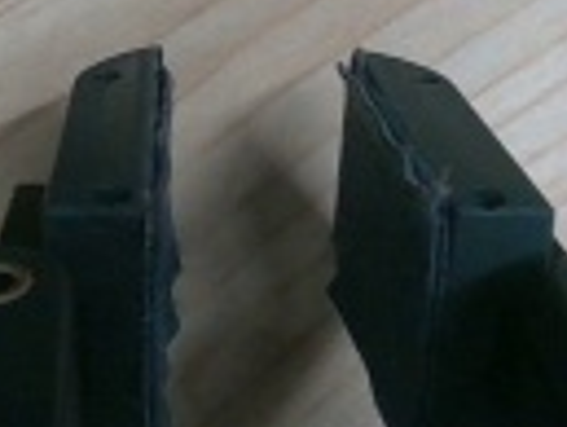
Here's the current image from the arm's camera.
lens-to-spot at pixel column 125, row 310 distance: 73 millimeters
Euclidean distance the spot at pixel column 103, row 288 to the spot at pixel column 164, row 41: 53 millimeters
camera-to-spot at pixel column 424, row 354 distance: 77 millimeters
viewer distance to the spot at pixel column 182, row 90: 116 millimeters
the spot at pixel column 103, row 288 camera range: 72 millimeters
the spot at pixel column 274, row 116 range from camera: 116 millimeters
the spot at pixel column 384, row 2 range from camera: 124 millimeters
